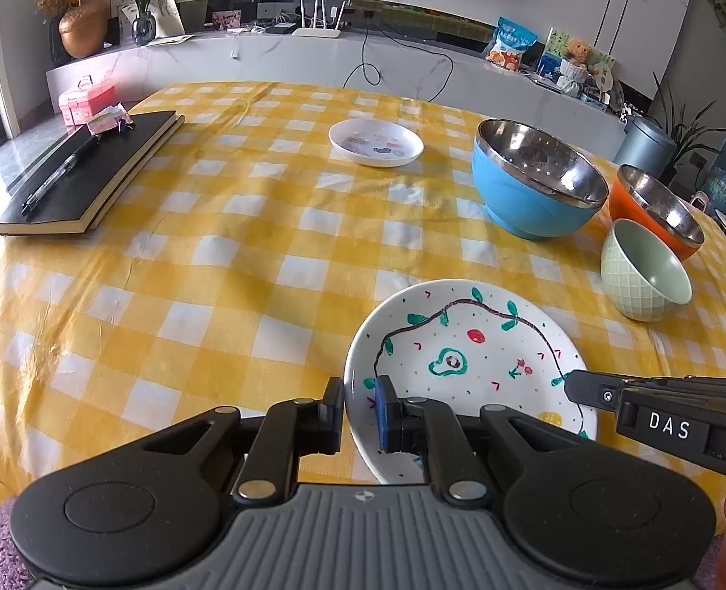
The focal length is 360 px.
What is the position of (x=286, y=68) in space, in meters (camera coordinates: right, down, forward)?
(-0.328, -0.970, 1.290)

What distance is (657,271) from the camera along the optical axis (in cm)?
25.4

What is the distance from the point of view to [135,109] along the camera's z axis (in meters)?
0.40

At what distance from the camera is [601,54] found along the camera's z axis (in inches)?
46.36

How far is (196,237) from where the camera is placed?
0.24 m

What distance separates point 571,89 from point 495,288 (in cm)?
169.3

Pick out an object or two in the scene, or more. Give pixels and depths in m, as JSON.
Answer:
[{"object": "pink box", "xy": [86, 102], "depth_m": 1.123}, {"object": "white counter", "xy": [314, 61], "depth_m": 1.266}, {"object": "yellow checked table", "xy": [247, 249], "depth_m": 0.238}, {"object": "black notebook", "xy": [88, 172], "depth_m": 0.249}]

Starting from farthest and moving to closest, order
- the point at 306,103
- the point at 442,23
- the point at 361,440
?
the point at 442,23 > the point at 306,103 > the point at 361,440

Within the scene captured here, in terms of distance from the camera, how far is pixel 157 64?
48.52 inches

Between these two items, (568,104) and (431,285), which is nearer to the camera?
(431,285)

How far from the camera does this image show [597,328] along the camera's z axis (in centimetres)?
23.7

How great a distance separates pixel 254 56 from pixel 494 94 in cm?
104.7

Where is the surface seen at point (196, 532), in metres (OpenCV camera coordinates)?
(-0.027, 0.038, 0.044)

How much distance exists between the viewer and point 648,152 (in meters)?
1.12

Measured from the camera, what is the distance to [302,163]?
1.055 ft

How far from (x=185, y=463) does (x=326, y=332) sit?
5.70 inches

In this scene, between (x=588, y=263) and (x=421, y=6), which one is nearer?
(x=588, y=263)

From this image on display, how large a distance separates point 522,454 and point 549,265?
0.817 ft
